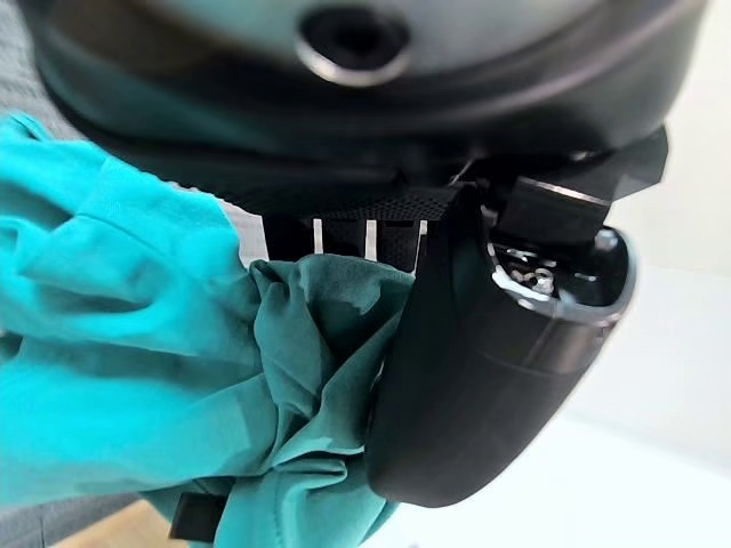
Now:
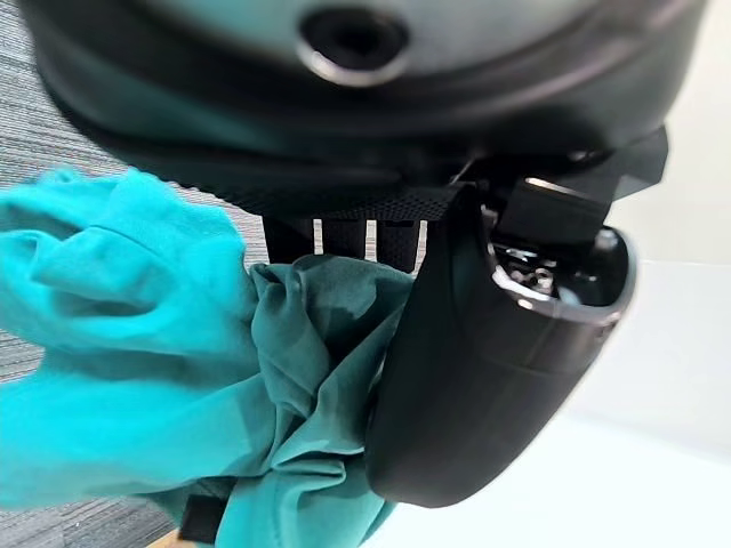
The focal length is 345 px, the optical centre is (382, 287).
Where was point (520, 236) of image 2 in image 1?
on the gripper
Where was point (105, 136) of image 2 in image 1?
on the gripper
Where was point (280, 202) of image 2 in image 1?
on the gripper
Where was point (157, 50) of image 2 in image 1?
on the gripper
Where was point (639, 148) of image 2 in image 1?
on the gripper
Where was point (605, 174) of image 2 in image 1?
on the gripper
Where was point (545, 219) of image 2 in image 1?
on the gripper
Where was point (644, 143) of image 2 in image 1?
on the gripper
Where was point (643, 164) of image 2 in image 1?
on the gripper
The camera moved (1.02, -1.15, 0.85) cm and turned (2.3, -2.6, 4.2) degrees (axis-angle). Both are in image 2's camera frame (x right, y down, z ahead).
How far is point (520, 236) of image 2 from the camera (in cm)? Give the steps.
Same point in image 1: it moves with the camera, so can't triangulate
Depth by eye ≈ 6.8 cm
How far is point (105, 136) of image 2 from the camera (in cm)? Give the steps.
Same point in image 1: it moves with the camera, so can't triangulate
Depth by eye ≈ 5.3 cm
